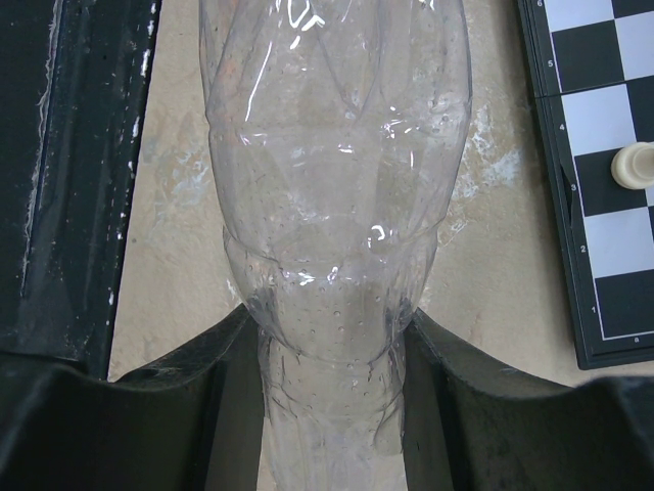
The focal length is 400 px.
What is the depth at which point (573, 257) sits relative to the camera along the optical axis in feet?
0.75

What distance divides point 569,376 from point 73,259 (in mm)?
331

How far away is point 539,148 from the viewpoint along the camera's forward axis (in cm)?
24.8

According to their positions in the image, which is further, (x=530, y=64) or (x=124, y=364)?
(x=124, y=364)

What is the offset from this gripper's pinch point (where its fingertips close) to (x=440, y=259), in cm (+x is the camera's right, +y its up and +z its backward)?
(6.8, 1.3, -10.4)

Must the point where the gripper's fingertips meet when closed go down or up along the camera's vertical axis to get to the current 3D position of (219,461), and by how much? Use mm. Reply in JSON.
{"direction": "down", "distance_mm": 23}

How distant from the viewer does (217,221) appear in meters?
0.26

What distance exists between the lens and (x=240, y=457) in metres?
0.09

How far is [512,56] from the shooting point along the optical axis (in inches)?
9.81

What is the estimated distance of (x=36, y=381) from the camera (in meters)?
0.04

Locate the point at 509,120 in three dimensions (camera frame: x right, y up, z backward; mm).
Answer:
(109, 82, -250)

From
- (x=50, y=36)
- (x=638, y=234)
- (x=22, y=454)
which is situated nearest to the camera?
(x=22, y=454)

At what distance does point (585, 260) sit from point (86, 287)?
313mm

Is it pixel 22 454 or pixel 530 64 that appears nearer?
pixel 22 454

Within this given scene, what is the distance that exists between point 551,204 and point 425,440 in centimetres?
19.7

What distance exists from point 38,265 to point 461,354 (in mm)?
289

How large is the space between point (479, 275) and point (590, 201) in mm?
74

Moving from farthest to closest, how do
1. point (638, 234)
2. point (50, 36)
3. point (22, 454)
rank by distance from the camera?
point (50, 36) → point (638, 234) → point (22, 454)

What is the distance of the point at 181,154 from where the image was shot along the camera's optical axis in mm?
265

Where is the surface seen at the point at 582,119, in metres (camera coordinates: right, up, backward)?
(0.141, 0.076, -0.227)

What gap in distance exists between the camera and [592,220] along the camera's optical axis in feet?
0.74

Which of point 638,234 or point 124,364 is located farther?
point 124,364

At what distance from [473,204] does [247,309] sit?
17.9cm

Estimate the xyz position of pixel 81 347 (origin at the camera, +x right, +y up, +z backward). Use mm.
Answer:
(-171, -64, -267)

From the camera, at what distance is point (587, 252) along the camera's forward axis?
0.746 ft

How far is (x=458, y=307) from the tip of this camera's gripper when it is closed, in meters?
0.13

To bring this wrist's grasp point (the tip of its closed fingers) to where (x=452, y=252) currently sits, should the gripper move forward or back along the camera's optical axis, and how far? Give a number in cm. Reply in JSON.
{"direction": "forward", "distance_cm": 10.4}
